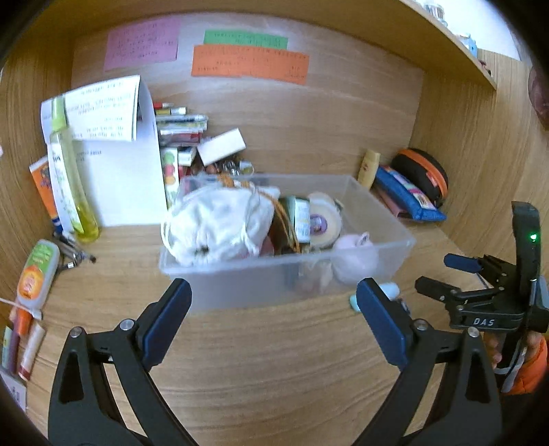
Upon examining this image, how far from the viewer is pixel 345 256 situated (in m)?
0.181

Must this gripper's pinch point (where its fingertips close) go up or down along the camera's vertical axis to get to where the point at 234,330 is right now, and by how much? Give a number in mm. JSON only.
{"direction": "down", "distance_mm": 70}

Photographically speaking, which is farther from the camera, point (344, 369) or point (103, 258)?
point (103, 258)

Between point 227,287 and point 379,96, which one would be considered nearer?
point 227,287

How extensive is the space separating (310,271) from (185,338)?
0.439 feet

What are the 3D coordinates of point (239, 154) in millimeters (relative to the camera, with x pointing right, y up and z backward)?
(-68, 130, -390)

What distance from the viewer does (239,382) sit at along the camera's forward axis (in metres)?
0.139

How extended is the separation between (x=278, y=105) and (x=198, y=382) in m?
0.422

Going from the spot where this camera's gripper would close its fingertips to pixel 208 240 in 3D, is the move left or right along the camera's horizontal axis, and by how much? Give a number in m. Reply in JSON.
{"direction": "left", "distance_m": 0.047}

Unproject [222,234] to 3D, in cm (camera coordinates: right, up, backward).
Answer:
(-3.7, -0.9, -14.7)

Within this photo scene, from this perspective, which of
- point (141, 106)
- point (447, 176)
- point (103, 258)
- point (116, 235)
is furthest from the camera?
point (447, 176)

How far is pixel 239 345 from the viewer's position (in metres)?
0.168

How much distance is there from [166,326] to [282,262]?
10.5 centimetres

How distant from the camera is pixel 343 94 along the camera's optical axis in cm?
35.8

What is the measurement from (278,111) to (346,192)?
19.7 cm

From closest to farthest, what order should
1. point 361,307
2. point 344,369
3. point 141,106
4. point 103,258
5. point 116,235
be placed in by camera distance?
1. point 361,307
2. point 344,369
3. point 141,106
4. point 103,258
5. point 116,235

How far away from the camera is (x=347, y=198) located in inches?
13.07

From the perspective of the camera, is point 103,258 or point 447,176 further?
point 447,176

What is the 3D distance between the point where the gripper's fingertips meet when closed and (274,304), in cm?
9.5

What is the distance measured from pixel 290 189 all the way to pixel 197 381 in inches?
10.57

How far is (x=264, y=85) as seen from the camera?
0.323 metres

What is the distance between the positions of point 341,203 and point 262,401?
0.954ft

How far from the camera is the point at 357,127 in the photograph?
1.345ft

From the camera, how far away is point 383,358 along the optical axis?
0.161 metres

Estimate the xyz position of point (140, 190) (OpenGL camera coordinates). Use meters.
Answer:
(-0.191, 0.044, -0.256)

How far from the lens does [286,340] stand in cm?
17.8

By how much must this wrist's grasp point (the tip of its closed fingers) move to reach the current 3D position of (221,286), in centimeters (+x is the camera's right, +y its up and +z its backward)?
(-4.4, -2.0, -3.8)
